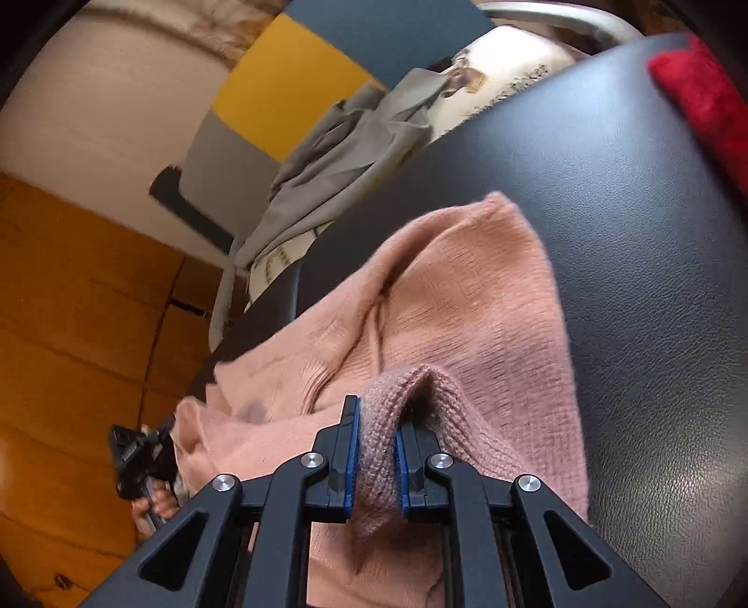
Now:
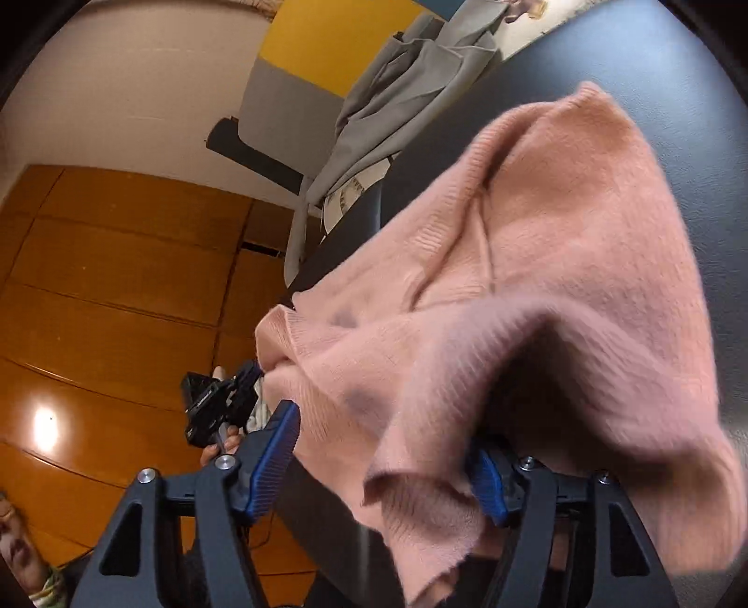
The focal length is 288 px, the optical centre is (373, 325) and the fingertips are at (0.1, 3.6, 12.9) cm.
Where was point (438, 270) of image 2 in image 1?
[336, 370]
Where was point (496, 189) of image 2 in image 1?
[393, 298]
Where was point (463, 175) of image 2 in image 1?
[364, 285]
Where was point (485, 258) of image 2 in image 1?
[376, 365]
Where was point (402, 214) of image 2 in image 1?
[312, 310]
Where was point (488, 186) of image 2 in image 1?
[387, 295]
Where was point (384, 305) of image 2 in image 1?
[290, 397]
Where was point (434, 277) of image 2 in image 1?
[333, 376]
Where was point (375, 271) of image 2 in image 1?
[285, 362]
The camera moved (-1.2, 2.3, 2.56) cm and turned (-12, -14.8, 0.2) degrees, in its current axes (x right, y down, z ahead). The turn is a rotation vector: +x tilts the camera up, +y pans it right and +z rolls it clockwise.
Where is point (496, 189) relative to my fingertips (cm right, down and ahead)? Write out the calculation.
Match in image 1: (393, 298)
Lens distortion: too large to triangulate
Depth ≈ 13.9 cm
Right of the camera ≈ 6.9 cm
Down from the camera ≈ -7.7 cm
From the fingertips = (right, down, depth) - fingertips = (6.9, -7.7, 13.9) - (0.1, 3.6, 12.9) = (6.8, -11.3, 1.0) cm
Would the fingertips close on that exact spot? no
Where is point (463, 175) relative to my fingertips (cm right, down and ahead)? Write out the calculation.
Match in image 1: (364, 285)
Lens distortion: too large to triangulate
Depth ≈ 14.3 cm
Right of the camera ≈ 5.2 cm
Down from the camera ≈ -8.6 cm
From the fingertips = (right, down, depth) - fingertips = (5.2, -8.6, 14.3) - (0.1, 3.6, 12.9) = (5.1, -12.2, 1.4) cm
Would the fingertips close on that exact spot? no
